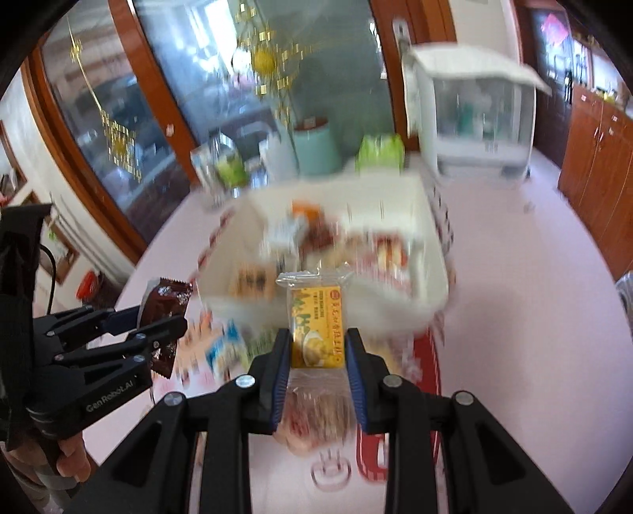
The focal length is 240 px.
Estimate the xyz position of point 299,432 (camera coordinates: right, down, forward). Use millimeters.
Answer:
(-21, 190, 240)

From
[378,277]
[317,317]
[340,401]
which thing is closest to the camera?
[317,317]

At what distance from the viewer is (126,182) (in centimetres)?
108.9

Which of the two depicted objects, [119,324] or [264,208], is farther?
[264,208]

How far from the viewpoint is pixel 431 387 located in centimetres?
23.6

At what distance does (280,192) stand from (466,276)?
0.345 meters

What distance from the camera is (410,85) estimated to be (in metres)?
0.387

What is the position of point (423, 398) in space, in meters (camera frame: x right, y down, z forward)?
(0.035, 0.042, 0.067)

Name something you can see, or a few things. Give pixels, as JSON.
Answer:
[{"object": "bin", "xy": [415, 222]}]

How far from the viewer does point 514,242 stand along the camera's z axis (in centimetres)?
31.9

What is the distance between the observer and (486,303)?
276 mm

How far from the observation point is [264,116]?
0.566 metres

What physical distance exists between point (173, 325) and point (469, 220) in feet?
1.532

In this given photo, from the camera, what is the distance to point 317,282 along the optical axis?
0.121 m

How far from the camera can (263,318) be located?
0.970ft

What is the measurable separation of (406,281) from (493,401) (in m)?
0.192

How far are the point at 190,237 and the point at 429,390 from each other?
0.618 m

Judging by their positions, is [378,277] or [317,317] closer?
[317,317]
